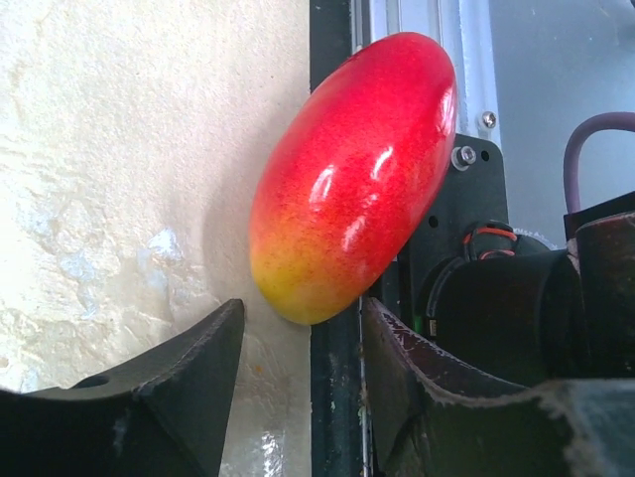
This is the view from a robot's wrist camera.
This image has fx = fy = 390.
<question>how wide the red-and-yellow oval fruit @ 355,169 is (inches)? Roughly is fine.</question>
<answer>2</answer>
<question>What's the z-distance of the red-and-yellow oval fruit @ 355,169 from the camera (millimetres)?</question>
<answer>118</answer>
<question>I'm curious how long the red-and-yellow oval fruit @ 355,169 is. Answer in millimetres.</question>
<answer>112</answer>
